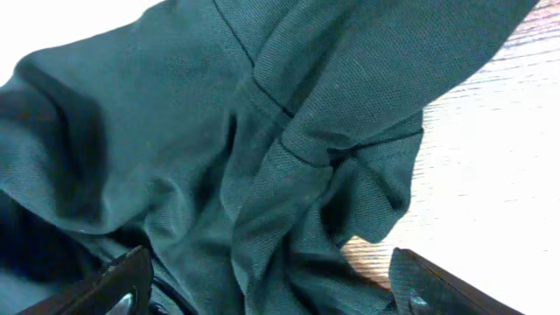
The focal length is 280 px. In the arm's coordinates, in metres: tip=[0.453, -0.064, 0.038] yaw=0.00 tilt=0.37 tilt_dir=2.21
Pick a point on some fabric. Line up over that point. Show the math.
Fabric: pixel (211, 129)
Where the gripper would land: (289, 235)
Error right in the picture ~ -0.044 m
Error up in the picture ~ 0.042 m
Picture right, in the arm's axes = (cos(yaw), sin(yaw)) = (cos(0.00), sin(0.00)) = (1.000, 0.000)
Picture up, in the arm's axes = (-sin(yaw), cos(yaw)) = (0.000, 1.000)
Move = error right * picture right + error up * picture up = -0.044 * (1.000, 0.000) + 0.042 * (0.000, 1.000) = (-0.044, 0.042) m
Goal = tip + move = (0.453, -0.064) + (-0.044, 0.042) = (0.409, -0.022) m
Distance to move = sqrt((-0.044)**2 + 0.042**2) = 0.061 m
Already lined up (within 0.02 m)? 0.061 >= 0.02, so no
